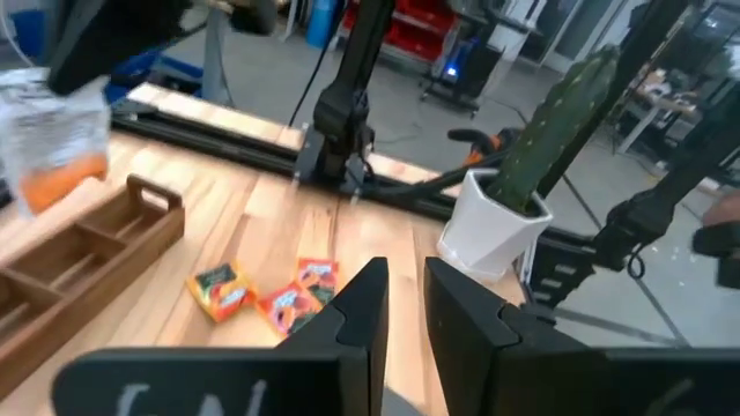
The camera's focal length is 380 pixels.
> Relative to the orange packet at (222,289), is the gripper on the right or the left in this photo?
right
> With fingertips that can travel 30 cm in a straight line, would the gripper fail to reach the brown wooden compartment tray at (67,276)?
yes
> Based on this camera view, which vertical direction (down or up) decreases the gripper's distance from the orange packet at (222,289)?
down
